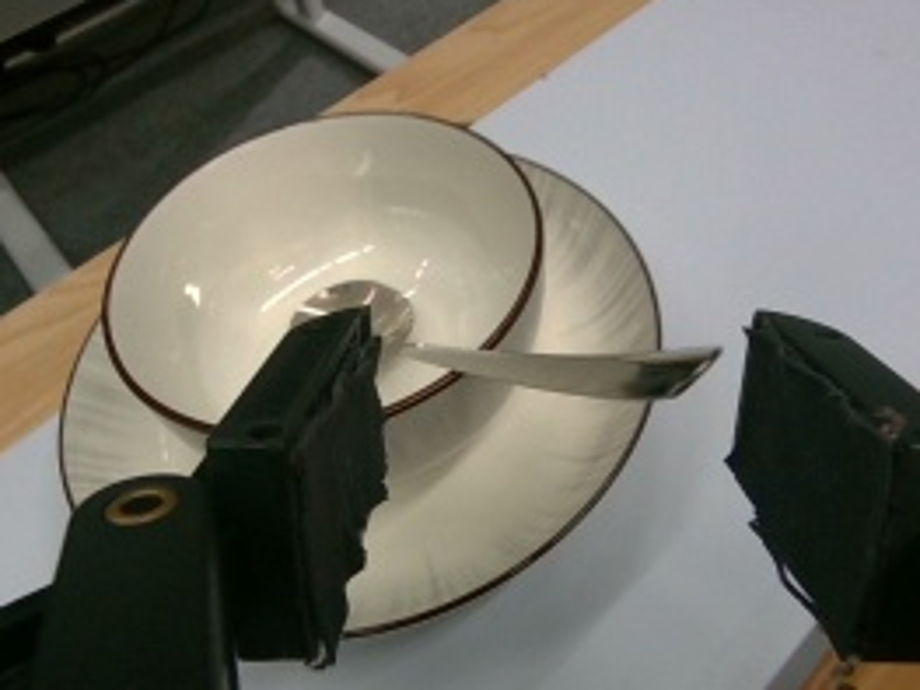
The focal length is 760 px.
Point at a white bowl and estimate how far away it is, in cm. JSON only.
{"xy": [379, 197], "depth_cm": 23.6}
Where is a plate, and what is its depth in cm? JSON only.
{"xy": [480, 509], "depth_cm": 21.3}
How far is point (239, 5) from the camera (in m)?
1.83
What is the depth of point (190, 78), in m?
1.66
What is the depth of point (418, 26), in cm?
166.0
